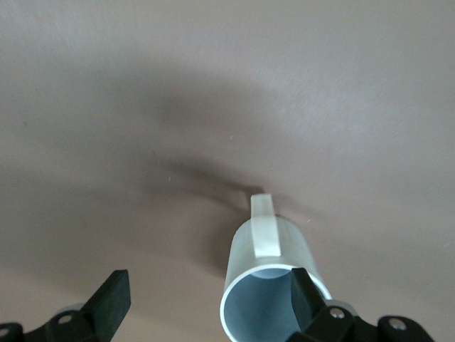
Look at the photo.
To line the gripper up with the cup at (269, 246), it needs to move 0.04 meters to the right.
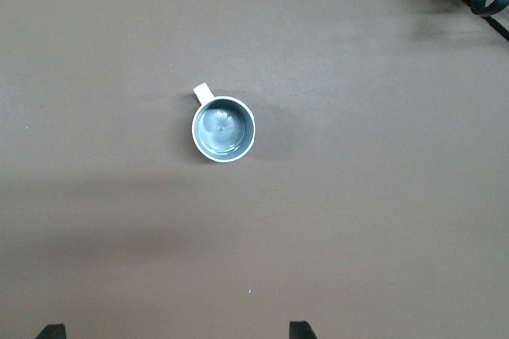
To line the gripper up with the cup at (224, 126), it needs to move 0.05 meters to the right.
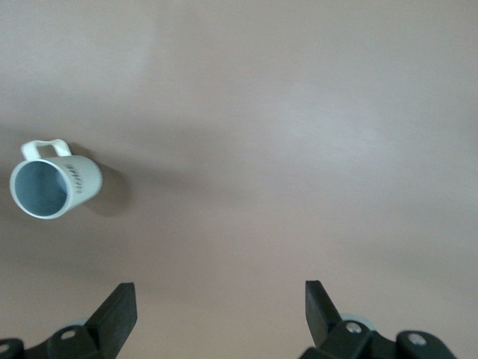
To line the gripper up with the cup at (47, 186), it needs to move 0.28 meters to the left.
